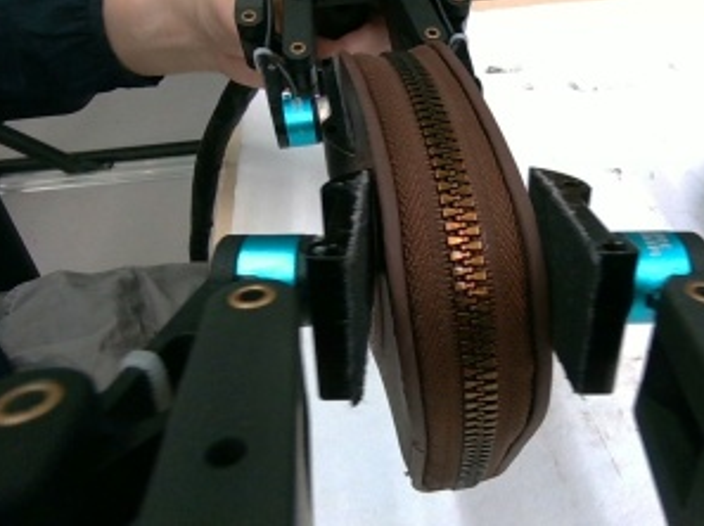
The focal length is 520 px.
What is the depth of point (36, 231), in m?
1.322
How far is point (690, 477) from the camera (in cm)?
6.4
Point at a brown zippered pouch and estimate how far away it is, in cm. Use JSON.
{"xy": [461, 332], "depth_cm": 9.3}
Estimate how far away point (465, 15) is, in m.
0.187
